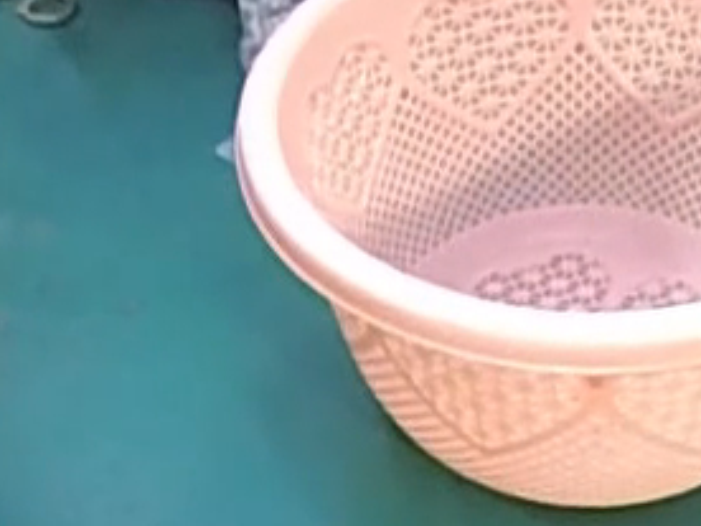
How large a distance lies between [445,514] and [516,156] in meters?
0.107

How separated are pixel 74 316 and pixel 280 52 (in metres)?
0.110

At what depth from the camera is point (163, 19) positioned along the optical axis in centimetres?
51.0

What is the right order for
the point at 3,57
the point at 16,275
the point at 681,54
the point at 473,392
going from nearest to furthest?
the point at 473,392 < the point at 681,54 < the point at 16,275 < the point at 3,57

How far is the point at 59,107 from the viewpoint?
47.6 cm

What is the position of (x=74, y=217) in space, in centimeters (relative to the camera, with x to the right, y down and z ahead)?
(-8.1, -1.3, 43.6)

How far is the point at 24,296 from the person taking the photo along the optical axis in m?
0.413

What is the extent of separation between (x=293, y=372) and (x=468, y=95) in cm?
8.6

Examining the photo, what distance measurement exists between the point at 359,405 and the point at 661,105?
11.3 centimetres

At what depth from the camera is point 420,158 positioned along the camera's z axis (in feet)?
1.276

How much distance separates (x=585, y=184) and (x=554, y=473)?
0.357 feet

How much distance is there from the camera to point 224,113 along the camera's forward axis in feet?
1.522

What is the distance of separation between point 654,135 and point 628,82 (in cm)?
1.6

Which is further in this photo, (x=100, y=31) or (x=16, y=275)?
(x=100, y=31)

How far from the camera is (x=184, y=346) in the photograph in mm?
391

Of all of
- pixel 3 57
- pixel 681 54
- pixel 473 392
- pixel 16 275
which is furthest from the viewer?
pixel 3 57

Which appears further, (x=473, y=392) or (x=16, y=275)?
(x=16, y=275)

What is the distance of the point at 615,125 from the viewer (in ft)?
1.305

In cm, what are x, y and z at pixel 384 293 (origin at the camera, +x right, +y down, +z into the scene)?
(0.6, 0.6, 27.3)

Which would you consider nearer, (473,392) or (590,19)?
(473,392)

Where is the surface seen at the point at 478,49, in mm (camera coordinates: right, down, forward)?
(33, -55, 382)

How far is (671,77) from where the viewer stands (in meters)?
0.385

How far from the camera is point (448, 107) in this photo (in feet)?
1.273
